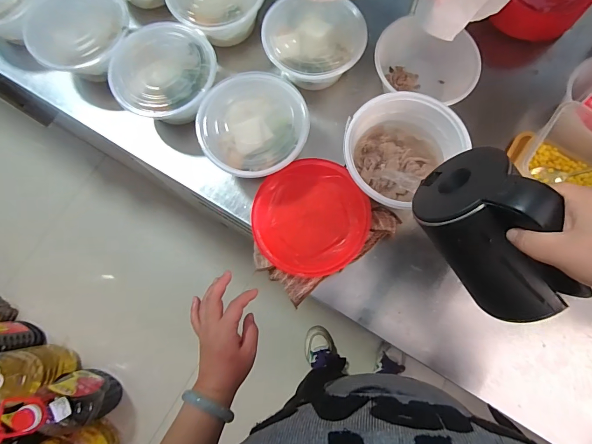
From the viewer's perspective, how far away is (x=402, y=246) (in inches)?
21.65

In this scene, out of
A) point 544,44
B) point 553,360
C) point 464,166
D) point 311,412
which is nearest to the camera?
point 311,412

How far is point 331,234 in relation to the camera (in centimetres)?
53.8

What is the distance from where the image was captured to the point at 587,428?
481mm

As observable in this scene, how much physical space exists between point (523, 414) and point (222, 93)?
653mm

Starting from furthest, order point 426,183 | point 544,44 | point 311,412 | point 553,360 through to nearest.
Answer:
point 544,44 > point 553,360 > point 426,183 > point 311,412

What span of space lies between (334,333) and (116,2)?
118.1 cm

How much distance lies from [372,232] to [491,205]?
24.6 centimetres

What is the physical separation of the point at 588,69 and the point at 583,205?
46.3 centimetres

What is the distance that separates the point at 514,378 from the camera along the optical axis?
49.9cm

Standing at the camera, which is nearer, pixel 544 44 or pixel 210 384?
pixel 210 384

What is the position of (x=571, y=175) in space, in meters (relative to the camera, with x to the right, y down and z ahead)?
(0.454, -0.077, 0.547)

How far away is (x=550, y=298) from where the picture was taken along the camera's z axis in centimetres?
35.2

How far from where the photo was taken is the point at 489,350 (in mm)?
512

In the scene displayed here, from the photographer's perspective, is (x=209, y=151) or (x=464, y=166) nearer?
(x=464, y=166)

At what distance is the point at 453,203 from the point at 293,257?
0.263 metres

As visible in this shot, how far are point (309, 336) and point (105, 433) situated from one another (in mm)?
793

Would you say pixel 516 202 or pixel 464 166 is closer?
pixel 516 202

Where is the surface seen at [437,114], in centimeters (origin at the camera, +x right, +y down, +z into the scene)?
(21.6, -16.5, 51.5)

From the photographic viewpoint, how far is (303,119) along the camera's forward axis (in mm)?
522

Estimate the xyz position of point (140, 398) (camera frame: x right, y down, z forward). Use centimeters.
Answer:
(-71.6, 82.0, 164.3)

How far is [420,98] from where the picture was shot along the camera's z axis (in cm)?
51.7

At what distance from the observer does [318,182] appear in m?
0.549
